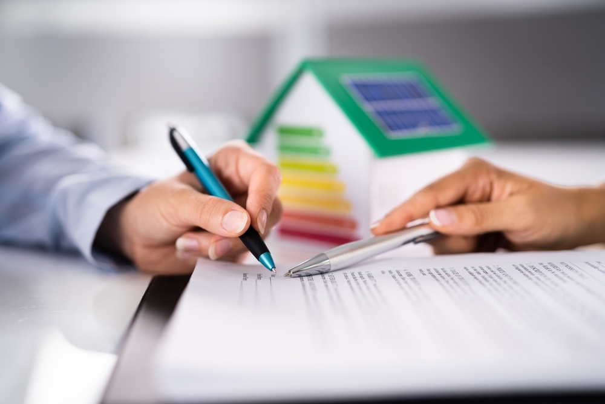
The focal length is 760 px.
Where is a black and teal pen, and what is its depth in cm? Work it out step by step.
Location: (215, 188)
Edges: (168, 124), (274, 271)
Size in pixels = sqrt((274 - 168)**2 + (271 - 124)**2) = 181 px
True size ~ 13.7 cm
Depth = focal length * true size / size in pixels = 760 * 13.7 / 181 = 57.5 cm
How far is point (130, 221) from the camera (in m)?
0.601
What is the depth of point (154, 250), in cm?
60.7
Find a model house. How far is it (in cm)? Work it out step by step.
Location: (358, 141)
Edges: (282, 172), (456, 103)
Size in pixels = sqrt((456 - 282)**2 + (172 - 103)**2) = 187 px
True size ~ 16.3 cm
Depth = focal length * true size / size in pixels = 760 * 16.3 / 187 = 66.2 cm
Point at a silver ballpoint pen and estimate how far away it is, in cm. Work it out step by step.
Location: (361, 251)
Edges: (284, 274), (440, 233)
Size in pixels = sqrt((440 - 284)**2 + (274 - 233)**2) = 161 px
True size ~ 11.4 cm
Depth = focal length * true size / size in pixels = 760 * 11.4 / 161 = 53.8 cm
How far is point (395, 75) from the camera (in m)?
0.727
